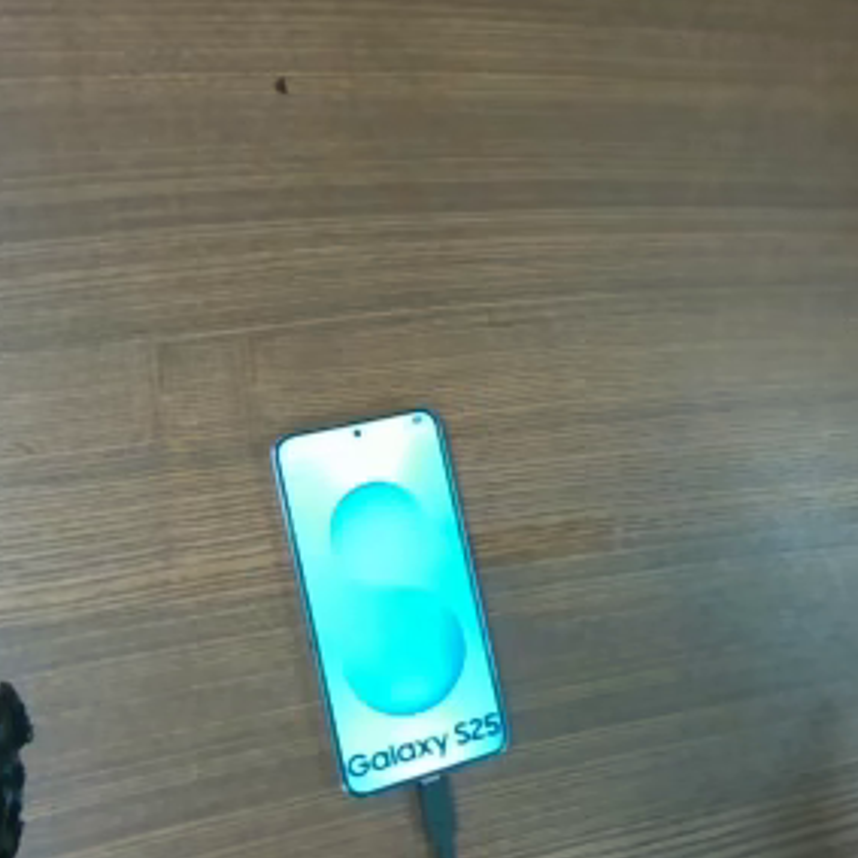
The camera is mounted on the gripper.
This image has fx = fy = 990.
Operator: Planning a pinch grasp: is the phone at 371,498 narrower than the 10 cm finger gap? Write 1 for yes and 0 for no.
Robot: 1
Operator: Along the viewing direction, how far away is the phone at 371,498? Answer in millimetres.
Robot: 399 mm.
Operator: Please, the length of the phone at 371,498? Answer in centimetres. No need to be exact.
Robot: 14 cm.
